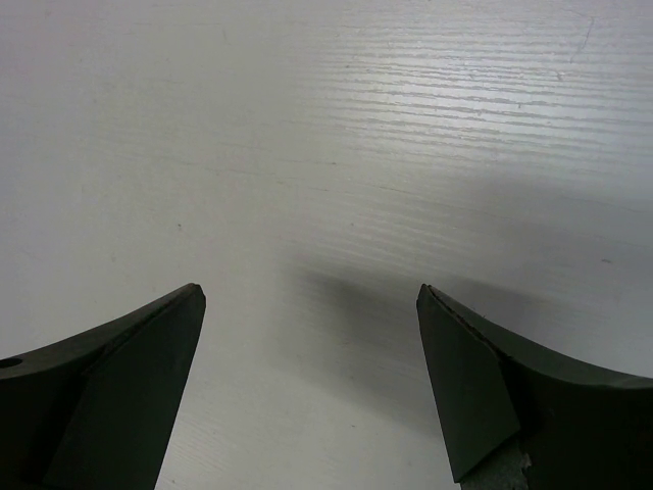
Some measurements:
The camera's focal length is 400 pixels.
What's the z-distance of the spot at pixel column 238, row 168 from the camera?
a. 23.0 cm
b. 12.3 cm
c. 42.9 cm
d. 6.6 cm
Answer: a
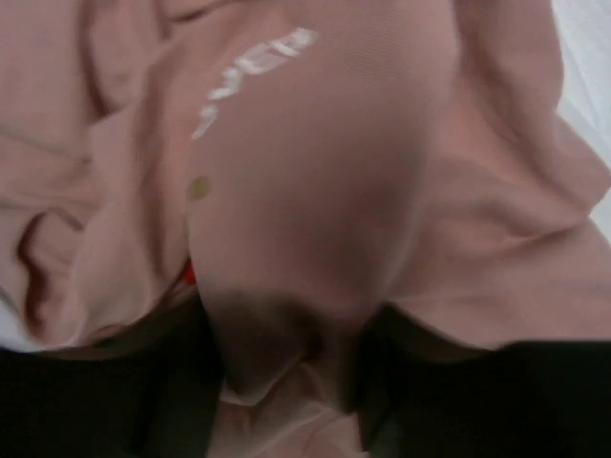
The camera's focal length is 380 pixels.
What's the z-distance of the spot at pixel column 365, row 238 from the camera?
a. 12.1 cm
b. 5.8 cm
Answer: a
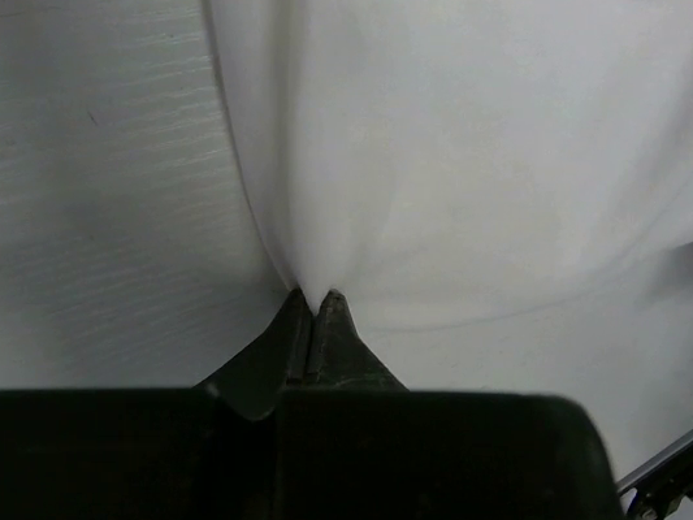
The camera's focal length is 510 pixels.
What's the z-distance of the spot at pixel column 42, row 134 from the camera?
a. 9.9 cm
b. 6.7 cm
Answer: a
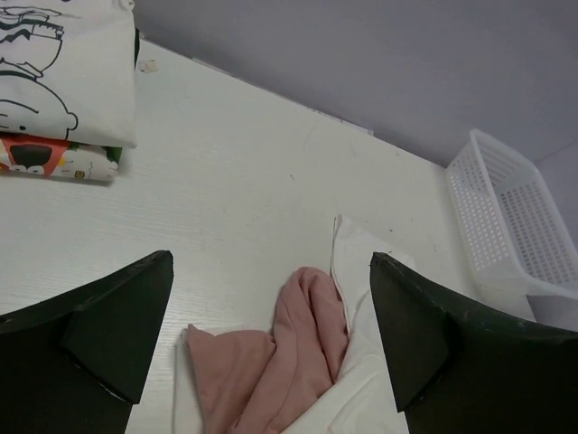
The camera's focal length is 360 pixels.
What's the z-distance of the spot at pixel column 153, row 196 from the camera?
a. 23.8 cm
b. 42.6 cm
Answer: b
